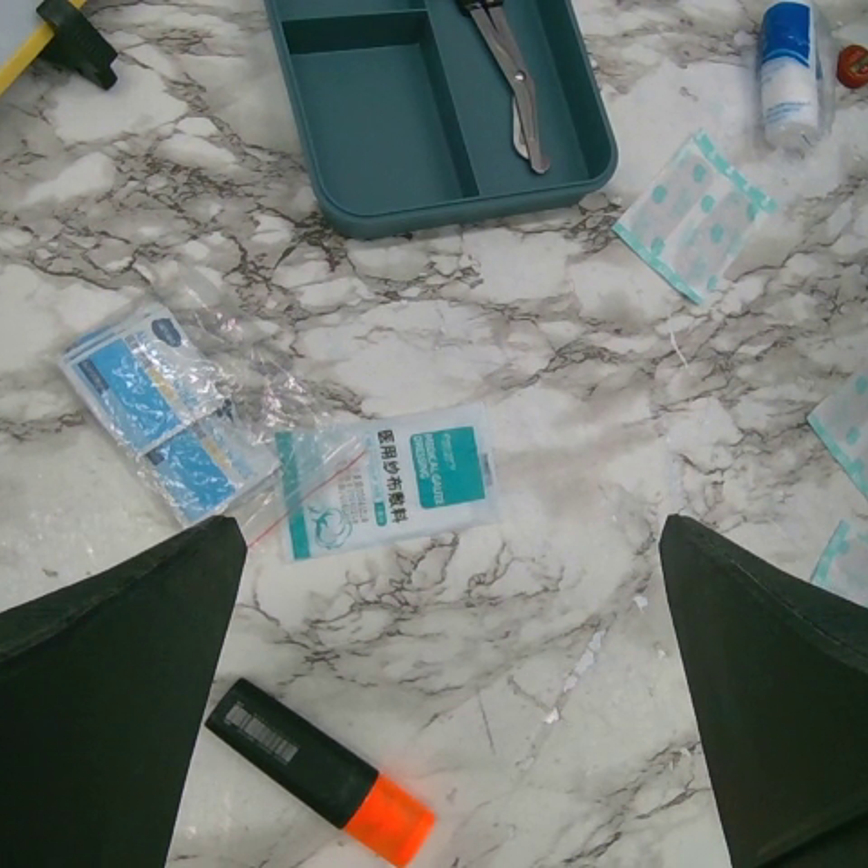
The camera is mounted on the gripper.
left/right shift for the matte tray seen at [402, 100] - 0.035 m to the left
tool tip to the black-orange marker seen at [319, 769] - 0.198 m
